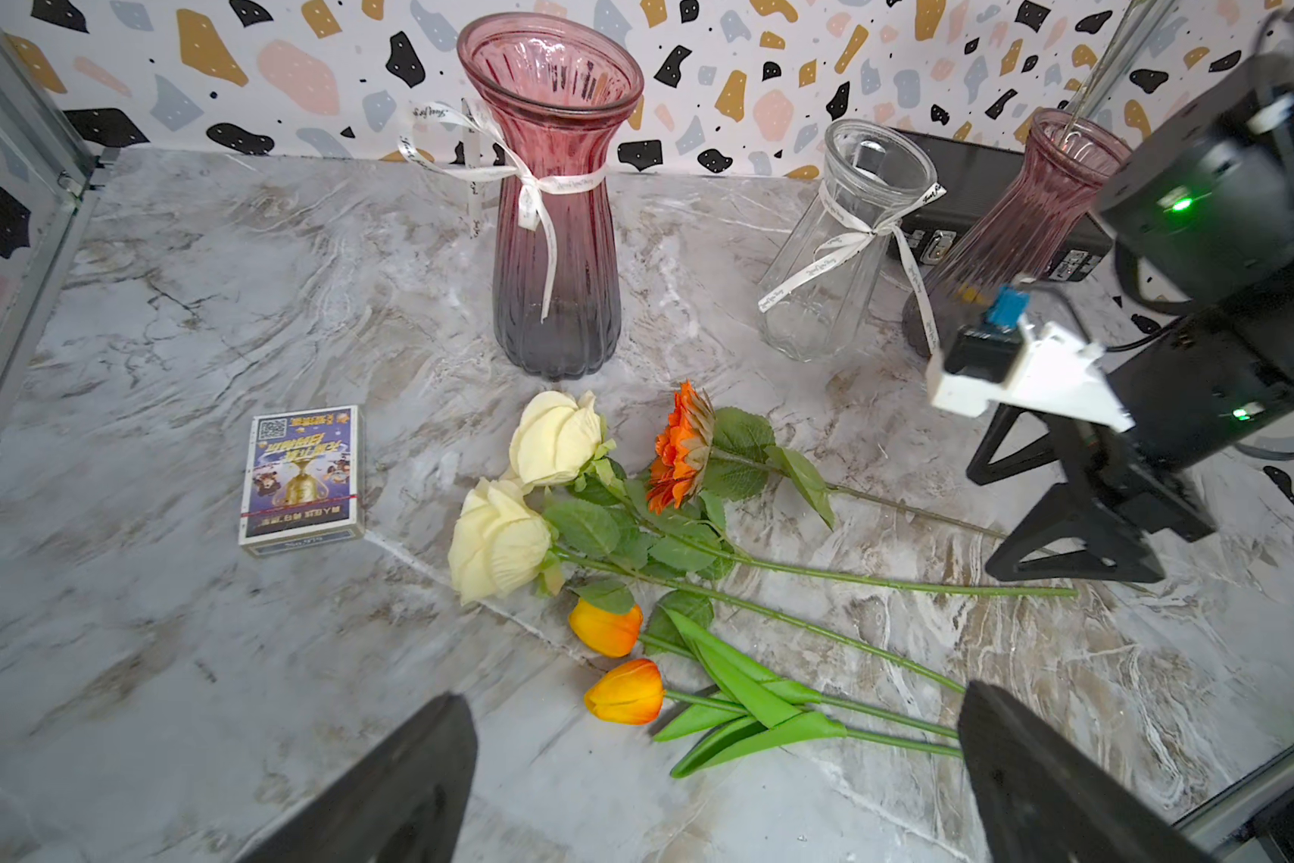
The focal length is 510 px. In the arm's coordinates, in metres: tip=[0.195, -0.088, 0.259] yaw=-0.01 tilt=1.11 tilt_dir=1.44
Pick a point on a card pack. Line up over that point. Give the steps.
Card pack: pixel (304, 473)
Spot straight below the gripper: (614, 787)
Error right in the image: about -0.218 m
Error up in the image: about 0.154 m
Image right, in the arm's axes = (cos(yaw), sin(yaw)) = (cos(-0.01), sin(-0.01)) = (1.000, -0.010)
Image up, in the arm's axes = (-sin(yaw), cos(yaw)) = (0.010, 1.000)
Move = error right * image right + error up * image up = -0.218 * (1.000, -0.010) + 0.154 * (0.010, 1.000) = (-0.216, 0.156) m
New position = tip + move = (0.195, -0.088) + (-0.216, 0.156) = (-0.021, 0.068) m
Distance to move = sqrt((-0.216)^2 + 0.156^2) = 0.266 m
Lined up to begin with (within 0.02 m)? 0.266 >= 0.02, so no
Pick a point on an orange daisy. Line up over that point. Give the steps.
Orange daisy: pixel (681, 447)
Spot straight below the gripper: (614, 787)
Error right in the image: about 0.018 m
Error up in the image: about 0.175 m
Image right, in the arm's axes = (cos(yaw), sin(yaw)) = (cos(-0.01), sin(-0.01)) = (1.000, -0.010)
Image up, in the arm's axes = (-sin(yaw), cos(yaw)) = (0.010, 1.000)
Move = error right * image right + error up * image up = 0.018 * (1.000, -0.010) + 0.175 * (0.010, 1.000) = (0.020, 0.175) m
New position = tip + move = (0.195, -0.088) + (0.020, 0.175) = (0.215, 0.087) m
Distance to move = sqrt(0.020^2 + 0.175^2) = 0.176 m
Lined up to begin with (within 0.02 m)? 0.176 >= 0.02, so no
